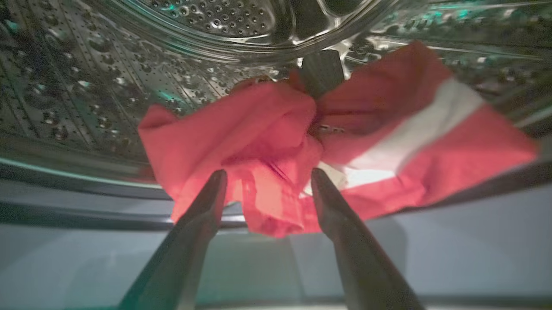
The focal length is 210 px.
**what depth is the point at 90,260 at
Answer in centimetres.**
14.2

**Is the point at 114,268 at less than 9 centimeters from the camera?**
no

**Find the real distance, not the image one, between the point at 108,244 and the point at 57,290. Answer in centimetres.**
3.8

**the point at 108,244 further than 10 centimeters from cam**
yes

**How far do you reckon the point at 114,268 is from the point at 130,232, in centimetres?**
2.7

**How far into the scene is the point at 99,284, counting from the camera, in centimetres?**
13.8

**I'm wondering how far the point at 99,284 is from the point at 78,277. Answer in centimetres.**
1.4

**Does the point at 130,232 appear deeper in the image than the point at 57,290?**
yes

